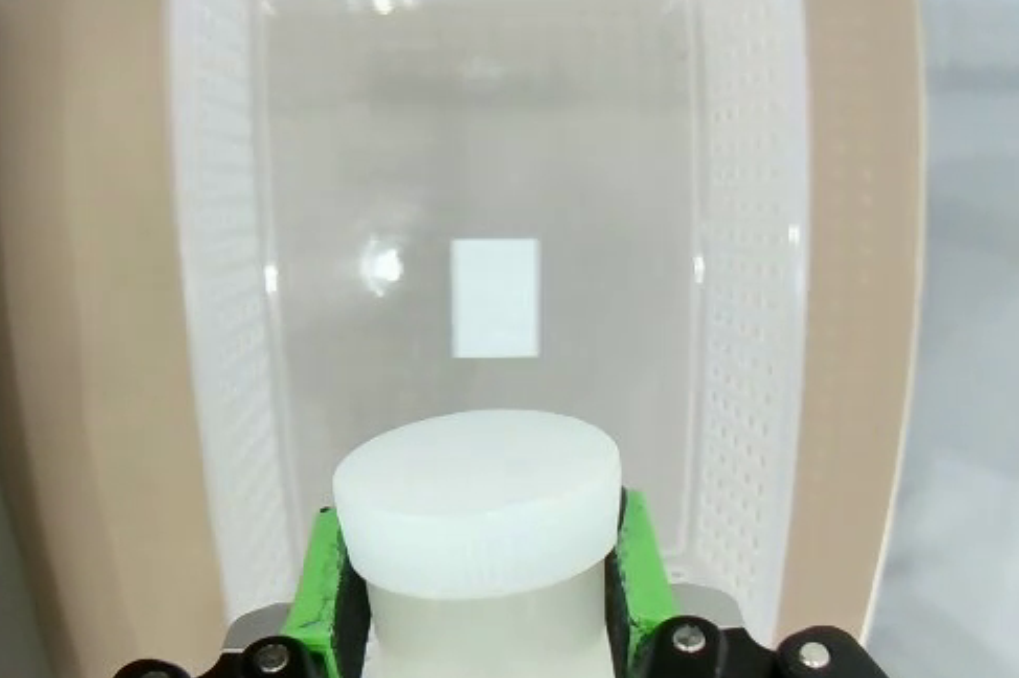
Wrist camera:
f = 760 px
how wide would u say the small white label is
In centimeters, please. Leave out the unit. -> 3.6
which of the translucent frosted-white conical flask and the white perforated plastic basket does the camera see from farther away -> white perforated plastic basket
